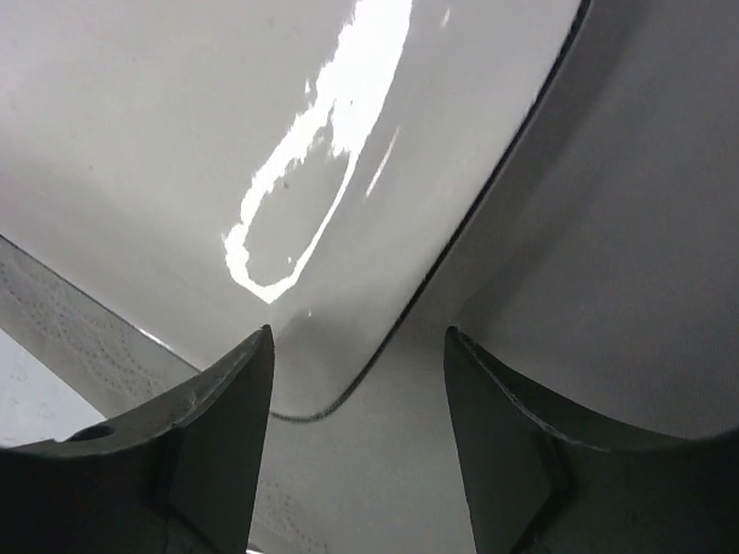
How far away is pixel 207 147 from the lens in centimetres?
14.5

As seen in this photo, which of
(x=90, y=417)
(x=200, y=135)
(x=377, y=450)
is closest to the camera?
(x=200, y=135)

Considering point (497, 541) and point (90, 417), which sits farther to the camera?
point (90, 417)

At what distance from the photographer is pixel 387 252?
14.1cm

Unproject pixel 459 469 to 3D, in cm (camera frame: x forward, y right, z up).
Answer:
(17.4, 3.3, -7.1)

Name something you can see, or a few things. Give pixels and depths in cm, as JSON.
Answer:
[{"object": "dinner table", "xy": [10, 392], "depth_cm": 26.0}, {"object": "grey placemat", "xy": [640, 264], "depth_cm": 13.0}, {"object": "glossy white plate", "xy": [199, 131], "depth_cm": 14.4}]

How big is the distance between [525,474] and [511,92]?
0.087 meters

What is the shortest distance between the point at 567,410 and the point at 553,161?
0.233 ft

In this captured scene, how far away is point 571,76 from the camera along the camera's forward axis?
0.389ft

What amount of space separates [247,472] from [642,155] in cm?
12.6

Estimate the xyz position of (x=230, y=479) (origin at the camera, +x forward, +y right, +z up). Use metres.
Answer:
(0.100, -0.030, -0.043)

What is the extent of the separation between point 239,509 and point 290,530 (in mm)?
128

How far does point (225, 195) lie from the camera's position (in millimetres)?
149

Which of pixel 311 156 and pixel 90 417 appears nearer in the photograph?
pixel 311 156

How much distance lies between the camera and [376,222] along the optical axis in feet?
0.453

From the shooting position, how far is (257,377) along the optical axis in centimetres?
12.4

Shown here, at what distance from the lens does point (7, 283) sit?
0.691ft

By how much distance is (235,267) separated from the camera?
0.159 metres
